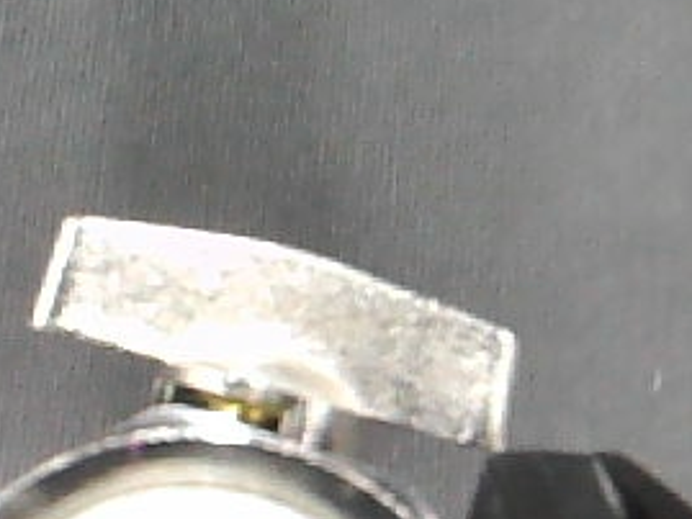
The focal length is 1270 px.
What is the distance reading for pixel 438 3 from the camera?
0.355 metres

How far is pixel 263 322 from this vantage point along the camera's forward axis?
142mm

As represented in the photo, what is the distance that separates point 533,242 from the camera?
342mm

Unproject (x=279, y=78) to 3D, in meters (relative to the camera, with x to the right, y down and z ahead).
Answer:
(-0.018, -0.049, 0.344)

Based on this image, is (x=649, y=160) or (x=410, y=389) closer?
(x=410, y=389)

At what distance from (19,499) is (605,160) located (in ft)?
0.878

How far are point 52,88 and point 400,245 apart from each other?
0.332 feet

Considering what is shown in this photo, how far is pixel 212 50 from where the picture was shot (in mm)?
343

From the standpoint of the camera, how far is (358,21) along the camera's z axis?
351mm

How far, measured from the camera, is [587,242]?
344 millimetres

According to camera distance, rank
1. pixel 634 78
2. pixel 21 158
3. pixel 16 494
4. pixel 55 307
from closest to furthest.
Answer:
pixel 16 494 → pixel 55 307 → pixel 21 158 → pixel 634 78

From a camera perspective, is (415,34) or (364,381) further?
(415,34)

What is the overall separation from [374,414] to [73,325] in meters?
0.035

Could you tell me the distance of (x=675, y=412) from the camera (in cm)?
33.7

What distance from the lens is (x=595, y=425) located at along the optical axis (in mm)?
334

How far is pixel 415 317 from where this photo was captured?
5.74 inches

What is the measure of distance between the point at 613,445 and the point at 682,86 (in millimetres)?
100

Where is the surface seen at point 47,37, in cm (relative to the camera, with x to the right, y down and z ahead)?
(-8.0, -6.0, 33.6)

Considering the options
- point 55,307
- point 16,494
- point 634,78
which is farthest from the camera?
point 634,78

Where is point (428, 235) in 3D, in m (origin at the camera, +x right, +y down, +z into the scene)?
(0.021, -0.006, 0.339)

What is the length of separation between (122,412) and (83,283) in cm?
18.1

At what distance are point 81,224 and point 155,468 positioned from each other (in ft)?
0.152

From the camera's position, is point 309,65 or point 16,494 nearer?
point 16,494
